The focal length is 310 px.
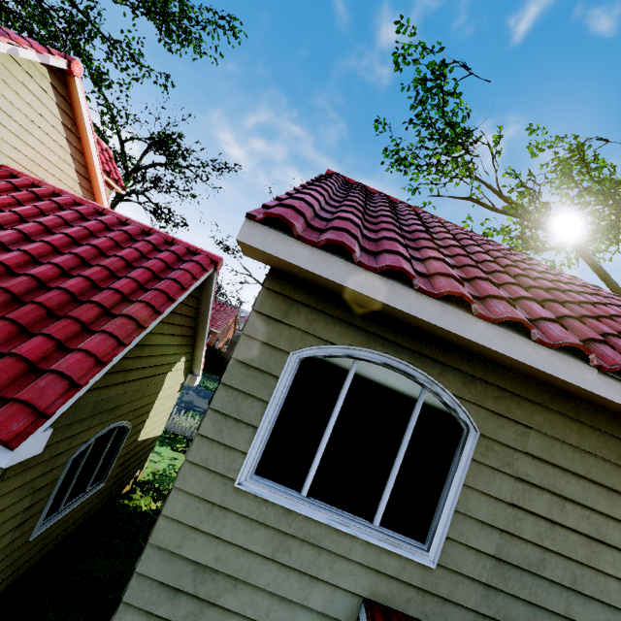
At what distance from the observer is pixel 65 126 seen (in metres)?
8.03

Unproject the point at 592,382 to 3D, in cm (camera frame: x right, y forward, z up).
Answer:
(242, 267, -62)

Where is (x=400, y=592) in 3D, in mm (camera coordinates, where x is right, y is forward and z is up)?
(820, 2838, -2576)

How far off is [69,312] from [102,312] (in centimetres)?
42

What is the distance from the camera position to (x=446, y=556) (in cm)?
289

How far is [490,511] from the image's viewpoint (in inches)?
117

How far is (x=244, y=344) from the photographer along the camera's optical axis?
299cm

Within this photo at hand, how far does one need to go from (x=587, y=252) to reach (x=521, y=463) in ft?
52.3

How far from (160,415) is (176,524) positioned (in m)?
6.70

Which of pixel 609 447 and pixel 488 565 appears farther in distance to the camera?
pixel 609 447

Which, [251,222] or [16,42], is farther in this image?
[16,42]

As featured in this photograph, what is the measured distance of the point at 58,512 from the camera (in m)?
5.45

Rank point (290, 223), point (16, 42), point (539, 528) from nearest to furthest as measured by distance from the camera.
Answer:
point (290, 223) → point (539, 528) → point (16, 42)

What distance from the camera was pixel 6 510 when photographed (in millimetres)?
4047

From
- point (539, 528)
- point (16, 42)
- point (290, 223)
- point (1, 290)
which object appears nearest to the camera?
point (290, 223)

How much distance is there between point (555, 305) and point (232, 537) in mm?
4262

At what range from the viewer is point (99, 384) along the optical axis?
4988mm

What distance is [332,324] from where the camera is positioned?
3.06 metres

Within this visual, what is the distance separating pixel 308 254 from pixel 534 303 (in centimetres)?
256

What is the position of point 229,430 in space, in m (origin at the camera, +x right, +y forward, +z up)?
(-0.75, 2.89, -1.12)

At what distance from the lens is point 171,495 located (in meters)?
2.80

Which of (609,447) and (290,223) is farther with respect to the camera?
(609,447)

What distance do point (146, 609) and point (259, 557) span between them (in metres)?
1.03
